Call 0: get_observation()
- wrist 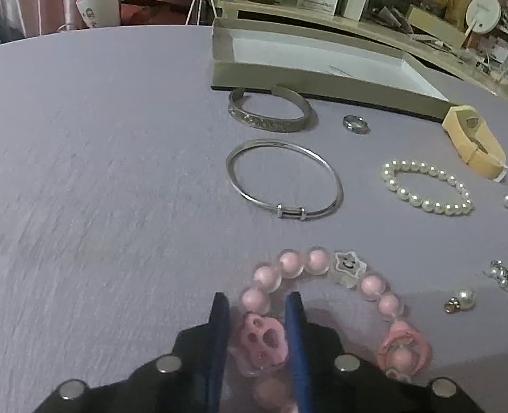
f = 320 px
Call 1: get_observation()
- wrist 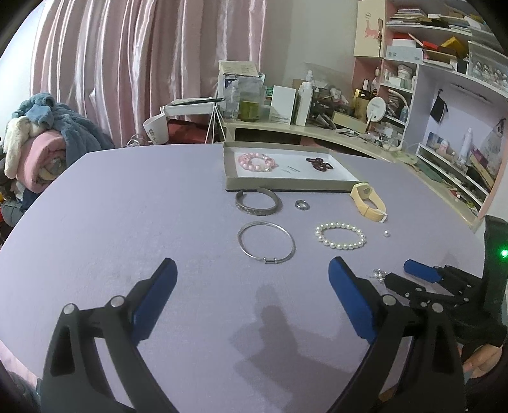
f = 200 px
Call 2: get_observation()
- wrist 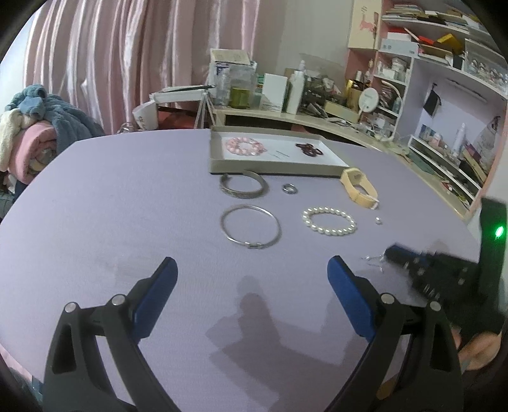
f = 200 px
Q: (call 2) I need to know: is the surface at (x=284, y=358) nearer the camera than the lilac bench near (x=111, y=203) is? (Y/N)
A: Y
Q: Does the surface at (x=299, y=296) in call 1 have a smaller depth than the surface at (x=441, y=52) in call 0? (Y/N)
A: Y
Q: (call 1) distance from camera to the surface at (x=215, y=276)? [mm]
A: 198
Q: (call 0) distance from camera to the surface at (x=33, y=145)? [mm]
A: 192
